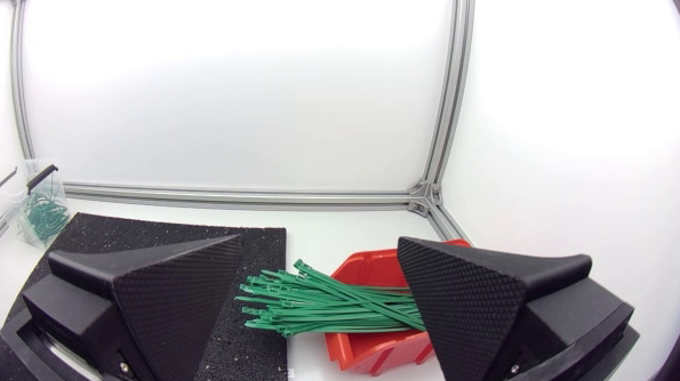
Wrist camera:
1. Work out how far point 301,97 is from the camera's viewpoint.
approximately 53.1cm
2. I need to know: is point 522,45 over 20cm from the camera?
yes
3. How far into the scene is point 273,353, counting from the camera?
approximately 30.1cm
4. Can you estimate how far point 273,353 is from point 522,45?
approximately 63.2cm
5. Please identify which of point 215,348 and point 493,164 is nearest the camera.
point 215,348
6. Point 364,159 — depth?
approximately 63.1cm
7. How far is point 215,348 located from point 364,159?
approximately 51.3cm
